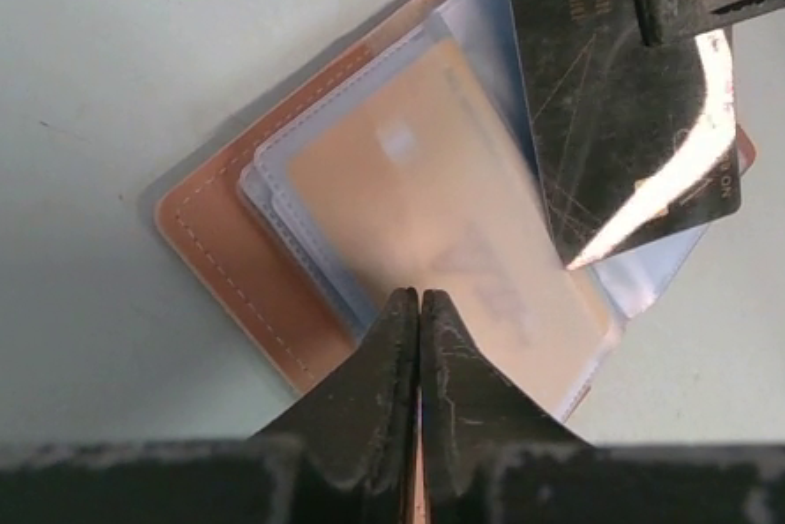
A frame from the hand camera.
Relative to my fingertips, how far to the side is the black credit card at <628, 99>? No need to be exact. right by 49 mm
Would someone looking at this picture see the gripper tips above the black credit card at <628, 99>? no
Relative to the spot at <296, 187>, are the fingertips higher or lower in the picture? lower
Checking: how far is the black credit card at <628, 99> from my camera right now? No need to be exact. approximately 179 mm
